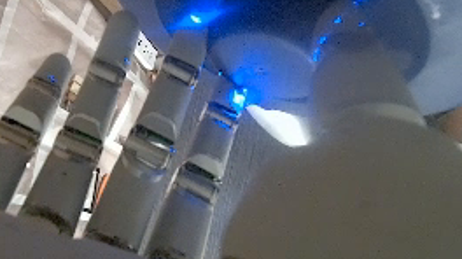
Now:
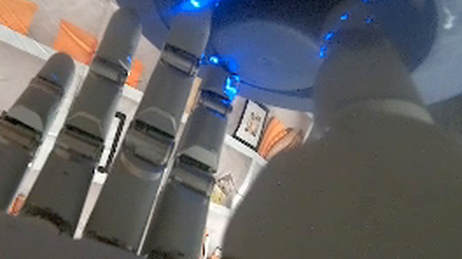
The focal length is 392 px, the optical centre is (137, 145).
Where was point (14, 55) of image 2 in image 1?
out of view
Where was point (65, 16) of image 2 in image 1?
out of view
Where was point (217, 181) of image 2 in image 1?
hidden
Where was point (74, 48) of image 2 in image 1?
out of view
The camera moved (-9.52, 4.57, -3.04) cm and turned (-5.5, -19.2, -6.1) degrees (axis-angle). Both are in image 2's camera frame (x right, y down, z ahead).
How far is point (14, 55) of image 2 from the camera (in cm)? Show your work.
Match in image 1: out of view, so can't triangulate
Estimated depth ≈ 49.8 cm
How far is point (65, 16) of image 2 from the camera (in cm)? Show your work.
Match in image 1: out of view, so can't triangulate
Estimated depth ≈ 52.5 cm
